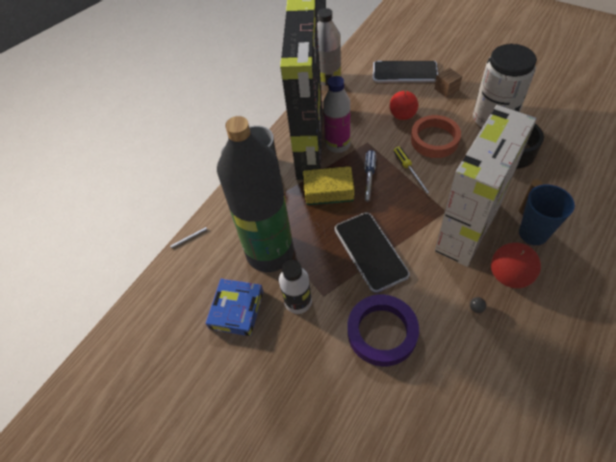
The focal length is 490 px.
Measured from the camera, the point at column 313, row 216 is 926 mm away.
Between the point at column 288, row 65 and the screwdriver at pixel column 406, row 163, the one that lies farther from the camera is the screwdriver at pixel column 406, row 163.
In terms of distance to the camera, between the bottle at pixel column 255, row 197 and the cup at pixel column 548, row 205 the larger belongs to the cup.
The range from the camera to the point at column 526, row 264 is 765 mm.
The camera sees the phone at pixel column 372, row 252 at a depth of 863 mm.
